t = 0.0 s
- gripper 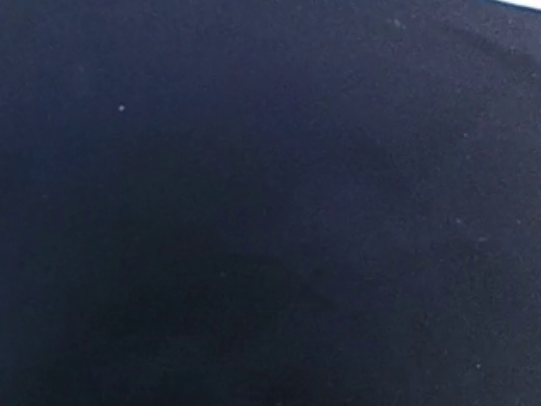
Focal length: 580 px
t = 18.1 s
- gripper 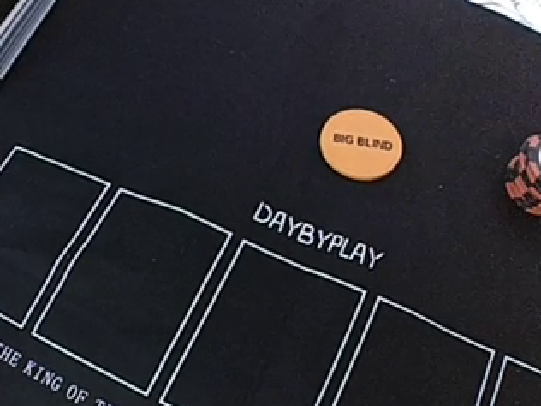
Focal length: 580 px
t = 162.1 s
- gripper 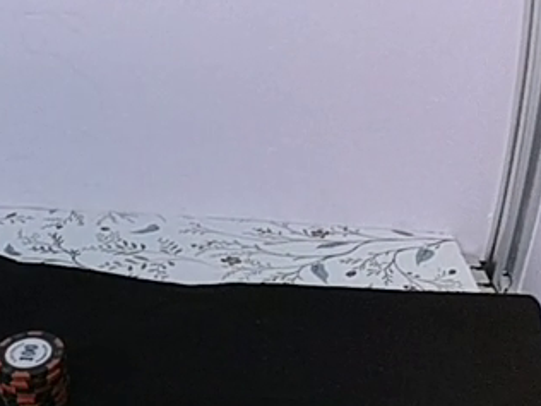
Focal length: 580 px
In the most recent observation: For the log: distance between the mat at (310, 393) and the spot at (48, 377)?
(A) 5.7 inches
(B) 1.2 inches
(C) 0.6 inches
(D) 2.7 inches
A
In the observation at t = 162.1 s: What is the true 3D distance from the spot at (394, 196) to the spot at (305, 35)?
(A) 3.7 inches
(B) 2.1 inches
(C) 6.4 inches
C
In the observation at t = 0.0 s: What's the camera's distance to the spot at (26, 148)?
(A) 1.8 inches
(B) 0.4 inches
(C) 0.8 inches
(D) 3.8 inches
D
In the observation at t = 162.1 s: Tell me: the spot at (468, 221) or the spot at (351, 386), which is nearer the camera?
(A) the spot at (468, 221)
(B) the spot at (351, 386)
B
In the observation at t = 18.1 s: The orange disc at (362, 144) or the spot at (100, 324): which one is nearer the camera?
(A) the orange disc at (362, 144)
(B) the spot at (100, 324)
B
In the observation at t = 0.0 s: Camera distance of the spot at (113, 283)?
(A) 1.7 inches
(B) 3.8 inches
B
